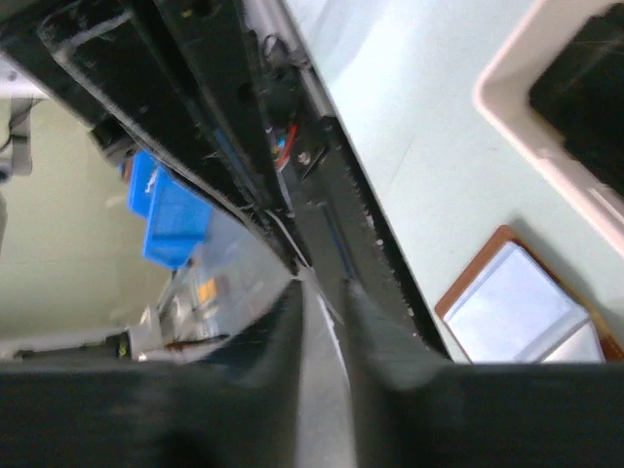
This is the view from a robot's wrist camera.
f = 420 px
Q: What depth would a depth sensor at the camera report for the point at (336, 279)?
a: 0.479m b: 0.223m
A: a
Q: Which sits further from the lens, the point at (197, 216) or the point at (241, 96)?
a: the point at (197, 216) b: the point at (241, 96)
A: a
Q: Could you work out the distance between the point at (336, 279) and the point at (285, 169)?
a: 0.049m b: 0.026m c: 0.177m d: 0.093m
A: c
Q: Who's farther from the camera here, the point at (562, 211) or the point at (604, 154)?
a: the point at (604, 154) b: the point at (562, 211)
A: b
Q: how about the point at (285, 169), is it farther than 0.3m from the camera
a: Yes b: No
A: a
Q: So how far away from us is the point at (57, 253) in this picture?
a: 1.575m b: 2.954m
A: a
